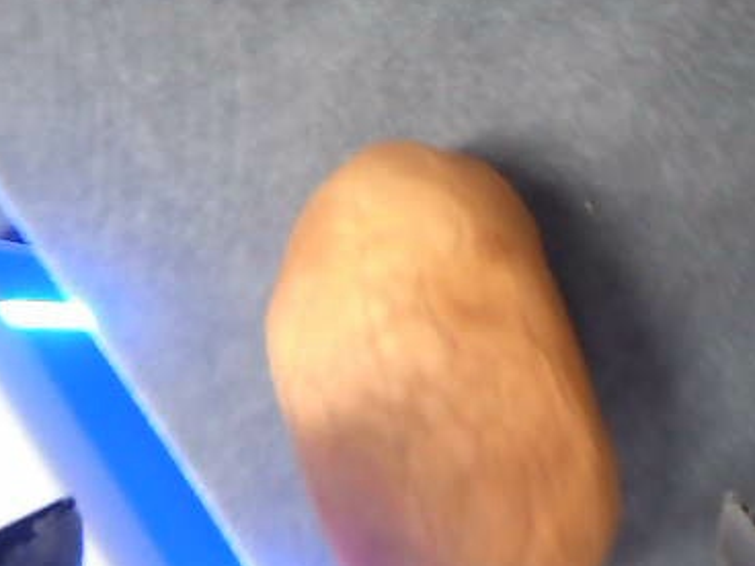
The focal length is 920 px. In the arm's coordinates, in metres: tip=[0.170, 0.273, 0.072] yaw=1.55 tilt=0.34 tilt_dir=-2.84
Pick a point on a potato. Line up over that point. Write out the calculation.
Potato: at (438, 400)
Where the gripper would land: (432, 494)
Offset right in the image ≈ 0.001 m
Offset up in the image ≈ 0.016 m
Image right, in the arm's axes = (cos(yaw), sin(yaw)) = (cos(1.55), sin(1.55)) = (0.021, 1.000)
Image up, in the arm's axes = (-sin(yaw), cos(yaw)) = (-1.000, 0.021)
Move = offset right × image right + offset up × image up = 0.001 × (0.021, 1.000) + 0.016 × (-1.000, 0.021) = (-0.016, 0.001) m
Goal = tip + move = (0.170, 0.273) + (-0.016, 0.001) = (0.154, 0.274) m
Distance to move = √((-0.016)² + 0.001²) = 0.016 m
Already lined up (within 0.02 m)? 0.016 < 0.02, so yes
